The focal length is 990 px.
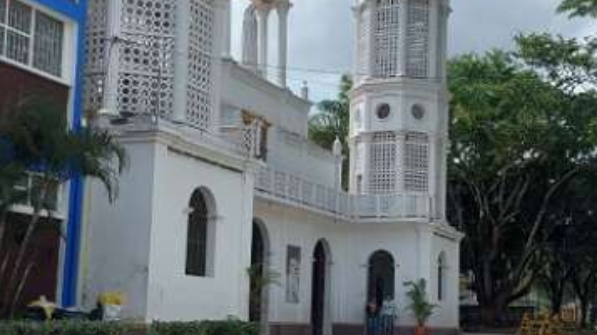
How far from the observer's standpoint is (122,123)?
1884 centimetres

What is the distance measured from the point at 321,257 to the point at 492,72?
1322 centimetres

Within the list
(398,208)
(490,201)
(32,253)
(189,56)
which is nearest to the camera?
(32,253)

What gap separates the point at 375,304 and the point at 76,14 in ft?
60.2

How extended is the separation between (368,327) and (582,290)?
23.3m

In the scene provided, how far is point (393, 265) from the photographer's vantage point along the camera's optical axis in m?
33.6

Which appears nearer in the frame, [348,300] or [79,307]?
[79,307]

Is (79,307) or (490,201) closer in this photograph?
(79,307)

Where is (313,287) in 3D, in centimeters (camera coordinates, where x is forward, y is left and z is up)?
(3288, -50, -398)

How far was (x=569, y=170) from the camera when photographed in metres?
41.4

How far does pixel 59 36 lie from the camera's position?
1832 centimetres

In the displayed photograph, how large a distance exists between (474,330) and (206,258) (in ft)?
76.2

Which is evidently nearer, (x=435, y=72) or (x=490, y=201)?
(x=435, y=72)

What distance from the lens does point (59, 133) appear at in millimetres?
14955

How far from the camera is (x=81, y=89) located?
1851cm

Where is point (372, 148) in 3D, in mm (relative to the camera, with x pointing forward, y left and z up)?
(34219, -2541, 658)

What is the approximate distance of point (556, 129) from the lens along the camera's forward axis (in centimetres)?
3954

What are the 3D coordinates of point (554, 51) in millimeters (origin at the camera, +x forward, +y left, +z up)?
(40183, -10365, 4700)

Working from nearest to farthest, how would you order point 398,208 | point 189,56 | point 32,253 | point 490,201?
point 32,253 → point 189,56 → point 398,208 → point 490,201

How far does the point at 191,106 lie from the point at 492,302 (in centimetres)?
2614

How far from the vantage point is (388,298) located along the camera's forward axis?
33.6 metres

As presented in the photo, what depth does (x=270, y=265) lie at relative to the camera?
28878 millimetres

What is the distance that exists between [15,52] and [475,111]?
1008 inches
